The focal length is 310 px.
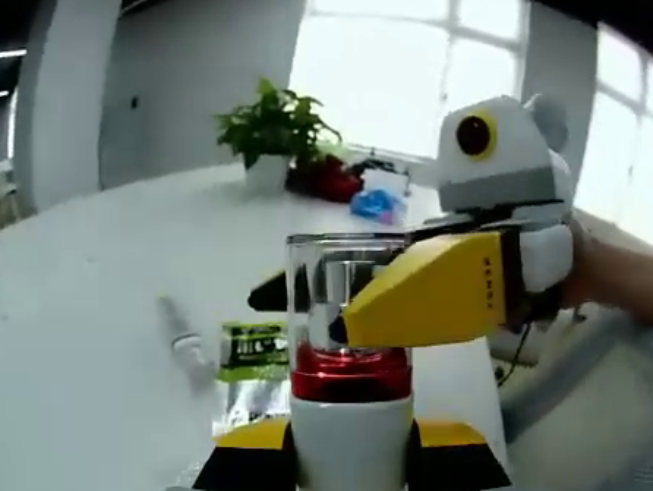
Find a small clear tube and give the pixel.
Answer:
(182,343)

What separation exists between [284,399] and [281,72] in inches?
91.19

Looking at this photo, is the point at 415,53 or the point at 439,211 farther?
the point at 415,53

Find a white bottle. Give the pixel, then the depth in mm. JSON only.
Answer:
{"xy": [350, 490], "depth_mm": 74}

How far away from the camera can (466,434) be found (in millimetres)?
76

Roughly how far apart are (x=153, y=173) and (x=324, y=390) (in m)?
2.96

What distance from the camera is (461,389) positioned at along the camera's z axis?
0.26 meters

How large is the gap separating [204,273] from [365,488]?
0.40 metres

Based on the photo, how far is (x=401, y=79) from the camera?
1.89 meters

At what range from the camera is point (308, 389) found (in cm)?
8.5

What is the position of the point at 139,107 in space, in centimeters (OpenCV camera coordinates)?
(-169.6, -131.3, 226.6)

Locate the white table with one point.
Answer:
[32,323]

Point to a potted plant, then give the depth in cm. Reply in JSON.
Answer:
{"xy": [271, 131], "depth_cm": 82.7}

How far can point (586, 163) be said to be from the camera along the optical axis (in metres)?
1.66

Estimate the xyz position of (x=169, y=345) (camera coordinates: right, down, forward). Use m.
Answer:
(-0.162, 0.096, 0.275)

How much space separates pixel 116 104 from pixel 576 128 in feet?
12.77

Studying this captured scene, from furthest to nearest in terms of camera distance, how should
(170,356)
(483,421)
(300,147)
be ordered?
(300,147), (170,356), (483,421)

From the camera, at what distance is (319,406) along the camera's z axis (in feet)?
0.27

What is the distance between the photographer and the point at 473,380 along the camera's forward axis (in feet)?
0.90

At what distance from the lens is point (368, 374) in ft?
0.27

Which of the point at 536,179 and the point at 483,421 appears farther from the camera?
the point at 483,421
